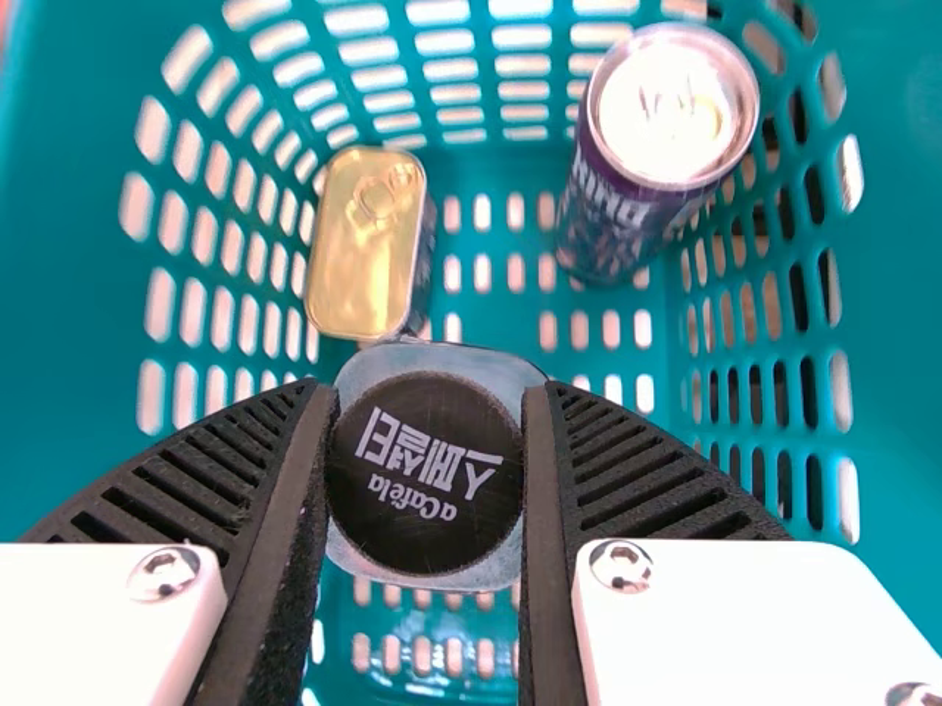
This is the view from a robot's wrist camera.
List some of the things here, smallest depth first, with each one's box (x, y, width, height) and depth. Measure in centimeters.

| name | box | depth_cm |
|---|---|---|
| purple soda can | [555, 22, 203, 262] | 18.4 |
| teal plastic basket | [0, 0, 942, 705] | 20.8 |
| gold sardine tin | [305, 147, 131, 194] | 29.7 |

